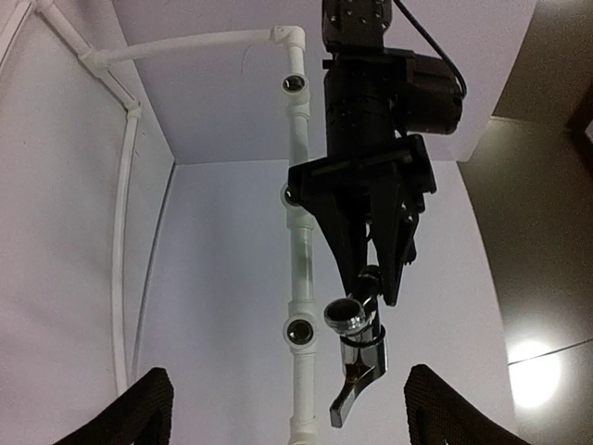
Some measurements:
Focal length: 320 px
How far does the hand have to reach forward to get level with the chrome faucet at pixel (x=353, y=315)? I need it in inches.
Looks like 2.0 in.
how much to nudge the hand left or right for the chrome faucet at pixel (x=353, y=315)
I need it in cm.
Maybe 2.8 cm right.
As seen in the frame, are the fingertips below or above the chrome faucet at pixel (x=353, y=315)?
In the frame, the fingertips are below the chrome faucet at pixel (x=353, y=315).
